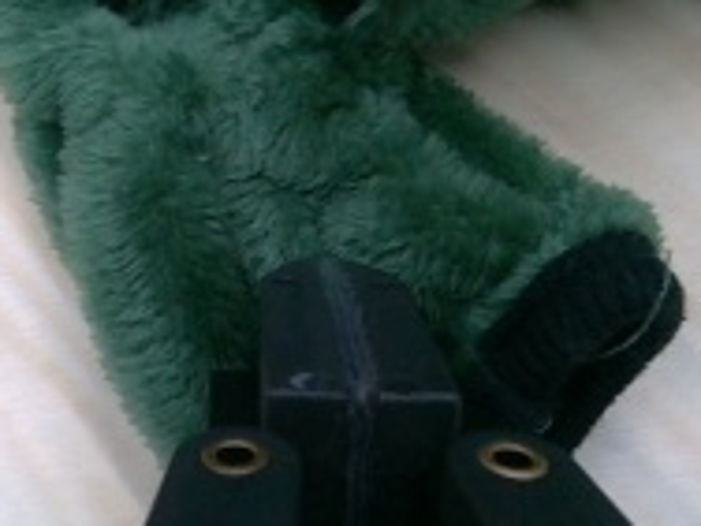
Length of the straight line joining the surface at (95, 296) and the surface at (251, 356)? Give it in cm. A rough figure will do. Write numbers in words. Two centimetres.
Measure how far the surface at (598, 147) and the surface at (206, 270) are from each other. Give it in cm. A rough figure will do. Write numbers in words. Seven centimetres.
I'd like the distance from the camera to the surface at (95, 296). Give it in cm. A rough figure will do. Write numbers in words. Ten centimetres.
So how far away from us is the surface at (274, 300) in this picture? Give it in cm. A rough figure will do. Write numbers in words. Nine centimetres.
